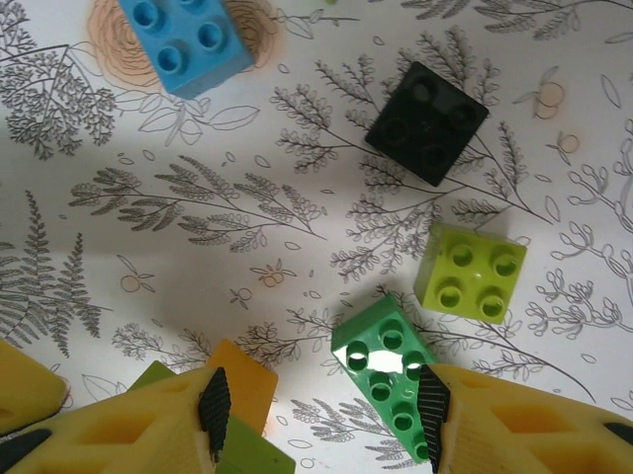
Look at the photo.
The distance from the camera to the blue brick @ (194,46) is 13.1cm.
The real-world width of the small light green brick @ (469,269) is close to 3.5cm.
Seen from the camera, the small light green brick @ (469,269) lies at a depth of 14.2cm.
